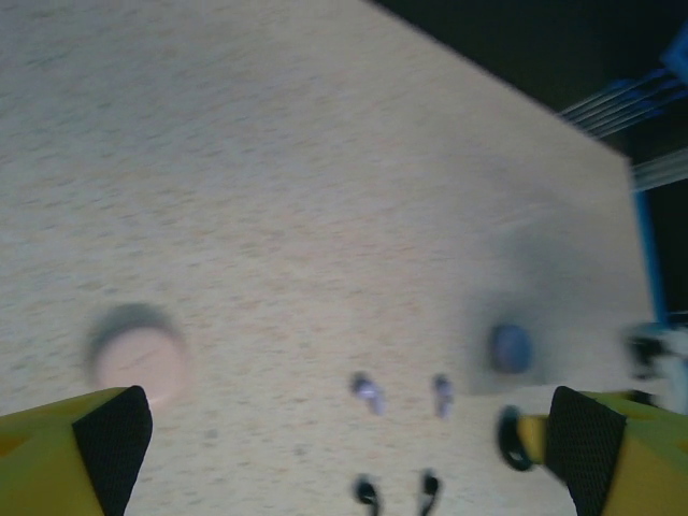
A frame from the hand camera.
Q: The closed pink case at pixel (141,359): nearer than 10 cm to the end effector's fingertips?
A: No
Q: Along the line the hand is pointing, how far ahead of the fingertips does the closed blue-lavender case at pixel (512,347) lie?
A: 10 in
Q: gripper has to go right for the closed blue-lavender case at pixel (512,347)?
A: Yes
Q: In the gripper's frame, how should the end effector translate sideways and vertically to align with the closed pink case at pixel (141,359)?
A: Left by 4 in, down by 3 in
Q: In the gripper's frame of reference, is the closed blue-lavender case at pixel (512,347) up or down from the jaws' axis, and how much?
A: Down by 8 in
